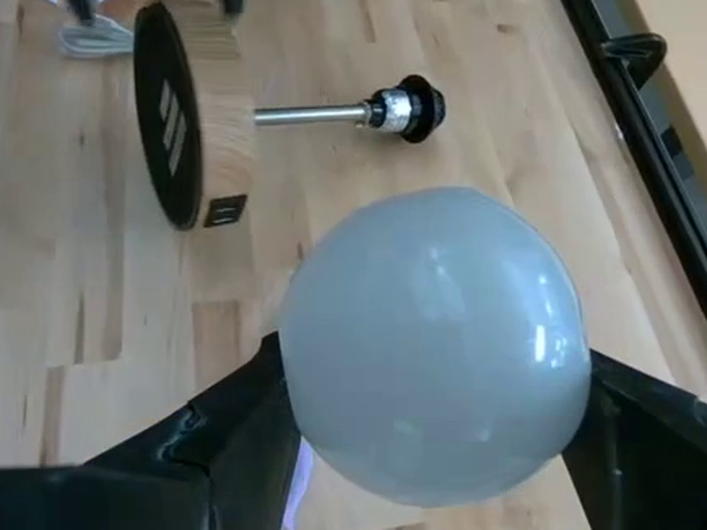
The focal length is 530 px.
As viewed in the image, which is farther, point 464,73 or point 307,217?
point 464,73

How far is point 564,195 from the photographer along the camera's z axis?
45.5 cm

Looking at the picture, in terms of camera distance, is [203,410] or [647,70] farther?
[647,70]

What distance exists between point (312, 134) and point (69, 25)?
22.4 centimetres

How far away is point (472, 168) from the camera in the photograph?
452 mm

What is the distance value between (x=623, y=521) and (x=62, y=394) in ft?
1.08

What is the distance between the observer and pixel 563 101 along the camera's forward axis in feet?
1.67

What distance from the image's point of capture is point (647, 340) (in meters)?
0.40

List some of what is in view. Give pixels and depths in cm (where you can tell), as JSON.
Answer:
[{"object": "round wooden disc", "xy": [182, 111]}, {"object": "black socket", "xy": [410, 108], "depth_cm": 41.3}, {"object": "white lightbulb", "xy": [433, 340], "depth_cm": 8.1}]

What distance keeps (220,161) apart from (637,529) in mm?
258

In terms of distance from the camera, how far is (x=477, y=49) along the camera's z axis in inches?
20.53

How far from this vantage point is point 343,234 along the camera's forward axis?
93 millimetres

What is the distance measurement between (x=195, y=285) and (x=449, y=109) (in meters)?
0.27

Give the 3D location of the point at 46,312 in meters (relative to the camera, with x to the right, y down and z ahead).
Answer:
(-0.195, 0.031, 0.341)

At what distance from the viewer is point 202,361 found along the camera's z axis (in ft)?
1.12

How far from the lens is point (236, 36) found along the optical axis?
18.69 inches

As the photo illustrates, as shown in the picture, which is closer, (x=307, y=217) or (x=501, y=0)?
(x=307, y=217)

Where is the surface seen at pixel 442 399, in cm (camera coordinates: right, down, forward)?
(1.4, 2.1, 8.1)
